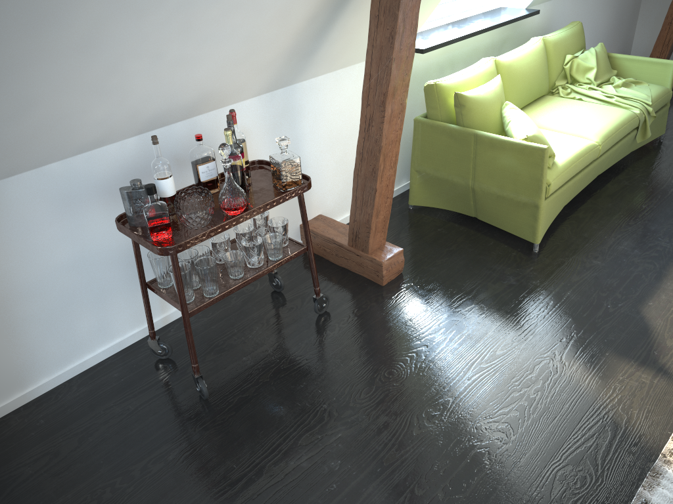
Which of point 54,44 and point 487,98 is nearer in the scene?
point 54,44

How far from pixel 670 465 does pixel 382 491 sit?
3.32ft

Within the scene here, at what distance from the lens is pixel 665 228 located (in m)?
3.40

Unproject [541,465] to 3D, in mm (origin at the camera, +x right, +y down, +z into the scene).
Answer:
(731, 761, 2073)

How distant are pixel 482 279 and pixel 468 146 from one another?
78 cm

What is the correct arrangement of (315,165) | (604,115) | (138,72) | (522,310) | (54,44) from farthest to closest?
(604,115)
(315,165)
(522,310)
(138,72)
(54,44)

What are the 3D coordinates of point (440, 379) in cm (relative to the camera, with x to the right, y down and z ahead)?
(44, 54, 246)

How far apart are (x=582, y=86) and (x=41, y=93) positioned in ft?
12.0

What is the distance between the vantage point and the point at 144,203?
2.21 metres

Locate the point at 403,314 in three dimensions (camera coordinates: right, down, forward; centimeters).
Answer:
(33, 31, 285)

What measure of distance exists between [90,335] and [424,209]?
6.99ft

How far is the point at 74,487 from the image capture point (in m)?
2.10

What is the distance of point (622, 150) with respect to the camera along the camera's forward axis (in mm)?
3954

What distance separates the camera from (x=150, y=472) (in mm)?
2137

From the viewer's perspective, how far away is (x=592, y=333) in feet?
8.72

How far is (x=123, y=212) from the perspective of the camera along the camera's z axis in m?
2.51

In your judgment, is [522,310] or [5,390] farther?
[522,310]

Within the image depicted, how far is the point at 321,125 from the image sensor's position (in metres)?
3.21

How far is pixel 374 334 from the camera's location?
273 cm

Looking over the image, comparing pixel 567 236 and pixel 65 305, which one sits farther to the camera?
pixel 567 236

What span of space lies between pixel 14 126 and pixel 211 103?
0.89 metres

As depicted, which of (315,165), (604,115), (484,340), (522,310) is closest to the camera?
(484,340)

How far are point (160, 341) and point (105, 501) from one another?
0.74 metres
